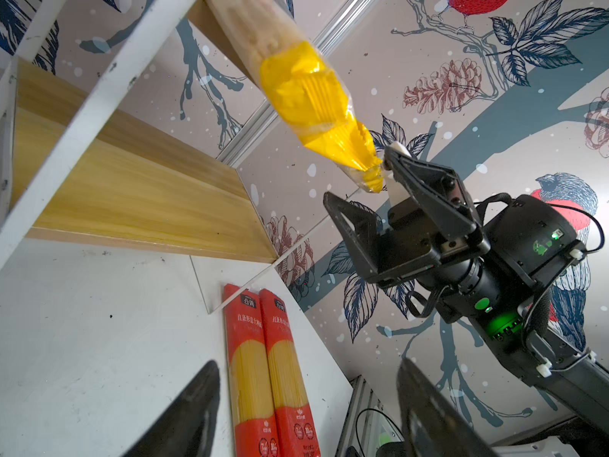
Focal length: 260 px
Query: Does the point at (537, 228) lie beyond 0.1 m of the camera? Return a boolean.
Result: True
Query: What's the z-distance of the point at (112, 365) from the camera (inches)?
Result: 11.8 in
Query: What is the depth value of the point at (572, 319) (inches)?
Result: 21.3 in
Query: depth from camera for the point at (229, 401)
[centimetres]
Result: 38.2 cm
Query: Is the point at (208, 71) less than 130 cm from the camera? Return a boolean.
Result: True
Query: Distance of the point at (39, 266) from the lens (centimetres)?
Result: 30.5 cm
